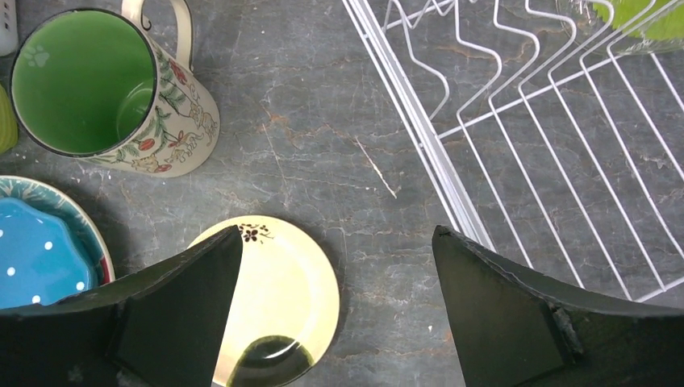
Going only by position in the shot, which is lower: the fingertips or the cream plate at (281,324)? the cream plate at (281,324)
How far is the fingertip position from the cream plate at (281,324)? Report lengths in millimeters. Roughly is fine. 200 millimetres
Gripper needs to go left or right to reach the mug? left
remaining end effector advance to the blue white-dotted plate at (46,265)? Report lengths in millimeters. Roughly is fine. 61 millimetres
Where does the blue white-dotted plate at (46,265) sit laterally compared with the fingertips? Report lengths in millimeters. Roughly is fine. left: 256 millimetres
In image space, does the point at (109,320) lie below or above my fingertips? below
